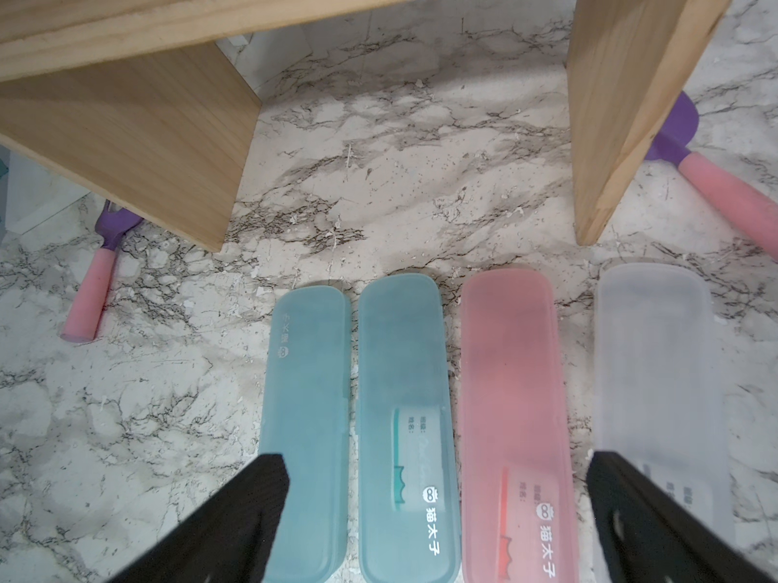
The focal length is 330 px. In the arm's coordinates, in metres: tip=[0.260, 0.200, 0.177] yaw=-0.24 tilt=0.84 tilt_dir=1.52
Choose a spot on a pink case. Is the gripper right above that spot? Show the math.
Pink case: pixel (517, 501)
Where the gripper would land: (474, 442)
Offset right in the picture ≈ 0.029 m
Offset up in the picture ≈ -0.033 m
Picture right, in the arm's axes = (cos(yaw), sin(yaw)) = (cos(-0.24), sin(-0.24)) = (0.971, -0.238)
Picture up, in the arm's axes = (-sin(yaw), cos(yaw)) = (0.238, 0.971)
Move = offset right × picture right + offset up × picture up = 0.029 × (0.971, -0.238) + (-0.033) × (0.238, 0.971) = (0.020, -0.039) m
Target = tip + move = (0.260, 0.200) + (0.020, -0.039) = (0.280, 0.161) m
Distance to move = √(0.020² + (-0.039)²) = 0.044 m
Lined up (within 0.02 m)? 0.044 ≥ 0.02, so no
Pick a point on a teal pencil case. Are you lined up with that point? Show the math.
Teal pencil case: pixel (306, 395)
Where the gripper would land: (474, 442)
Offset right in the picture ≈ -0.143 m
Offset up in the picture ≈ 0.033 m
Picture right, in the arm's axes = (cos(yaw), sin(yaw)) = (cos(-0.24), sin(-0.24)) = (0.971, -0.238)
Picture up, in the arm's axes = (-sin(yaw), cos(yaw)) = (0.238, 0.971)
Move = offset right × picture right + offset up × picture up = -0.143 × (0.971, -0.238) + 0.033 × (0.238, 0.971) = (-0.131, 0.066) m
Target = tip + move = (0.260, 0.200) + (-0.131, 0.066) = (0.129, 0.266) m
Distance to move = √((-0.131)² + 0.066²) = 0.147 m
Lined up (within 0.02 m)? 0.147 ≥ 0.02, so no
